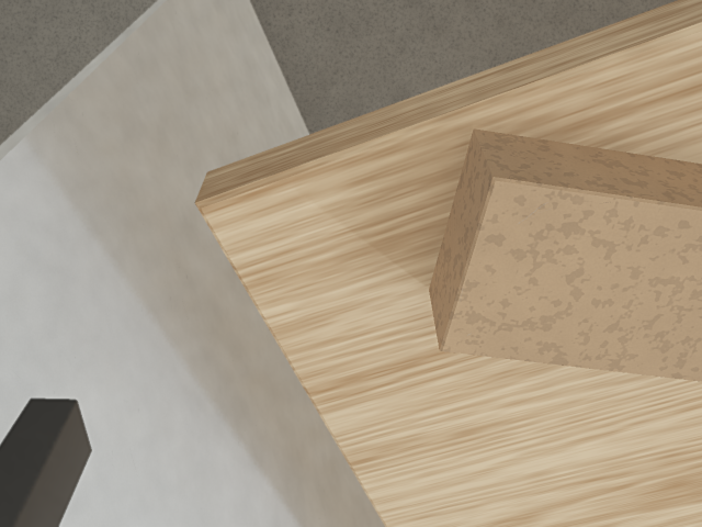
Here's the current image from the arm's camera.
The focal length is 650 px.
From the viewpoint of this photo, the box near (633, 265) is 209 millimetres away.
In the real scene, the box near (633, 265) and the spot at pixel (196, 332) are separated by 400 millimetres, point to point.
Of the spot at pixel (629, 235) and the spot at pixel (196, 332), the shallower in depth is the spot at pixel (629, 235).
